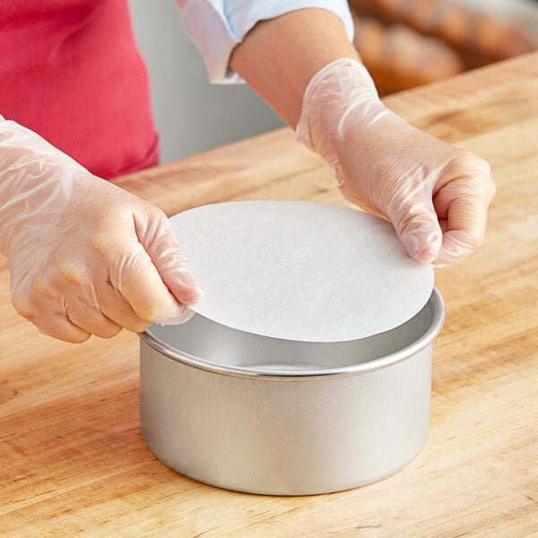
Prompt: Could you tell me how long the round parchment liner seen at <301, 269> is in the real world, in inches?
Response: Estimated 5.2 in.

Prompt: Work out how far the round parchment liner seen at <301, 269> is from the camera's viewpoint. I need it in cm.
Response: That's 81.2 cm.

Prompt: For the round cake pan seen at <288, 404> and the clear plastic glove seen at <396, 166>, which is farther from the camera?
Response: I'd go with the clear plastic glove.

